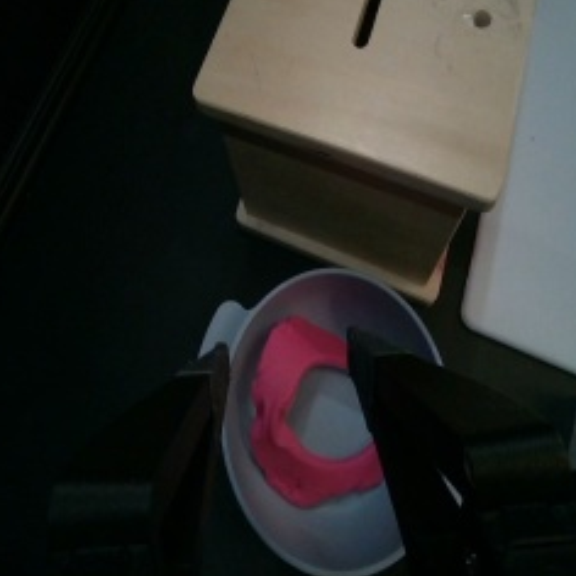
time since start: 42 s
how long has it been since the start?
it's been 42 seconds since the start.
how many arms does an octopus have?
an octopus has eight arms.
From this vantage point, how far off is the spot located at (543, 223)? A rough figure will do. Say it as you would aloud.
Twenty-seven centimetres
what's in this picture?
a dim view of two dark gripper fingers over a pale bowl with something soft and pink in it, next to a wooden box with a slot in the top and a white flat thing on the right.
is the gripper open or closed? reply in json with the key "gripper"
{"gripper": "open"}
